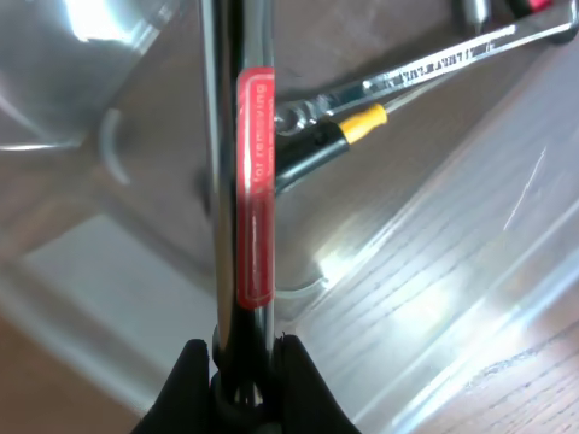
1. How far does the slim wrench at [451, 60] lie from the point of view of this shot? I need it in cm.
18.8 cm
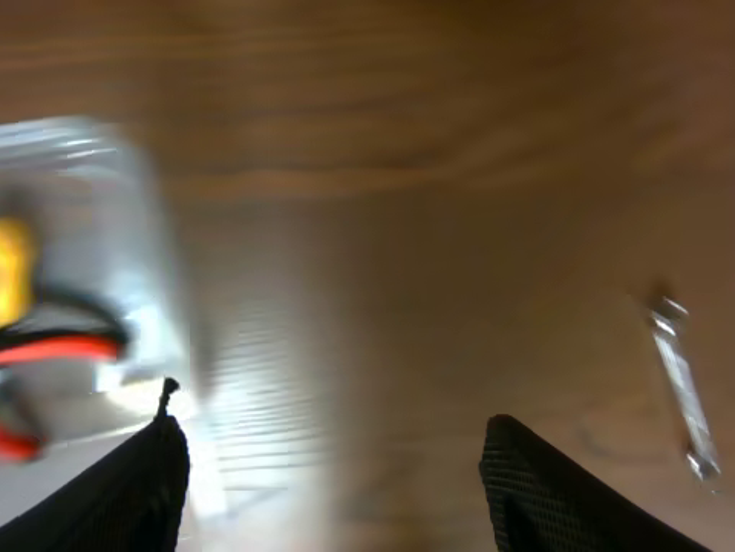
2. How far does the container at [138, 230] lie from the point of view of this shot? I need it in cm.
24.9 cm
